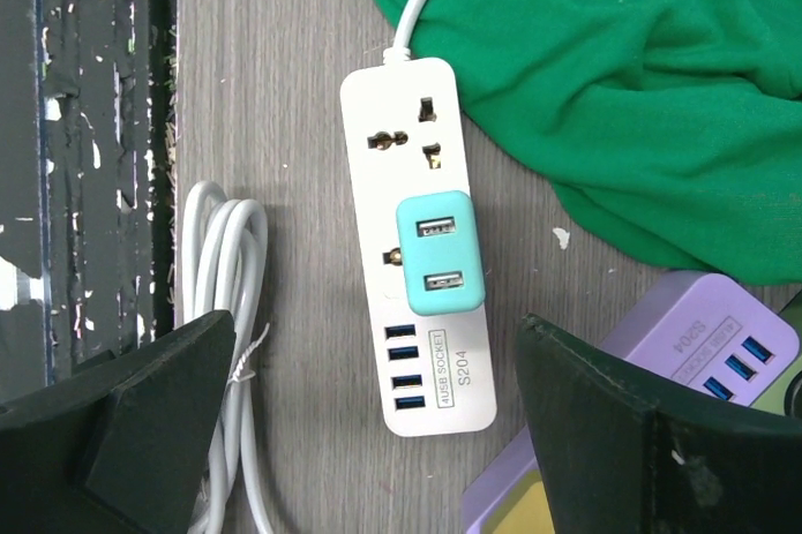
<question>By how much should the gripper move forward to bring its tips level with the plug seen at [699, 332]?</question>
<answer>Estimated 2 cm.</answer>
<question>In order to align with the plug seen at [699, 332], should the arm translate left or right?</question>
<answer>Should be right.</answer>
<question>how much further does the gripper need to advance to be level with the white power strip seen at [401, 106]</question>
<answer>10 cm ahead.</answer>
